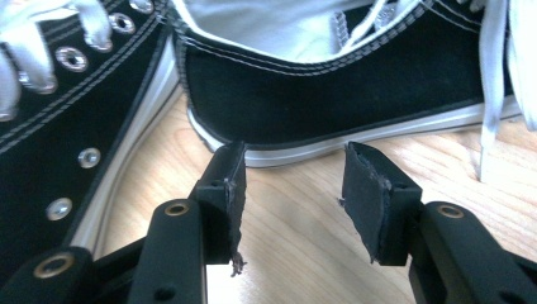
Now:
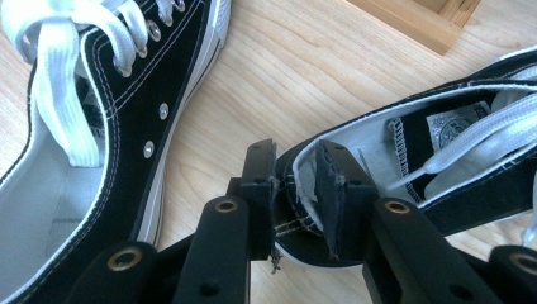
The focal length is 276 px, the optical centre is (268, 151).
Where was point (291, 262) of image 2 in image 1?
hidden
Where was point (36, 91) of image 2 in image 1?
out of view
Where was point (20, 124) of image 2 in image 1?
out of view
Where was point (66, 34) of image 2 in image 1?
out of view
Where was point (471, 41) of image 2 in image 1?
out of view
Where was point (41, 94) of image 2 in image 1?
out of view
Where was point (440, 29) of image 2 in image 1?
out of view
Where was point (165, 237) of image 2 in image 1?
hidden
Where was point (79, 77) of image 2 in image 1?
out of view
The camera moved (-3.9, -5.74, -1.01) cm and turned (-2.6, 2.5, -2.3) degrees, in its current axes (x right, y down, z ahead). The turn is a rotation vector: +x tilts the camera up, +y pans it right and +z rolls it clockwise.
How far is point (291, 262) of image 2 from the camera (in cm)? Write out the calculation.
In image 1: hidden, so can't triangulate
Estimated depth: about 15.9 cm
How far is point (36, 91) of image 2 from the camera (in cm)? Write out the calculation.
In image 1: out of view, so can't triangulate
Estimated depth: about 10.9 cm
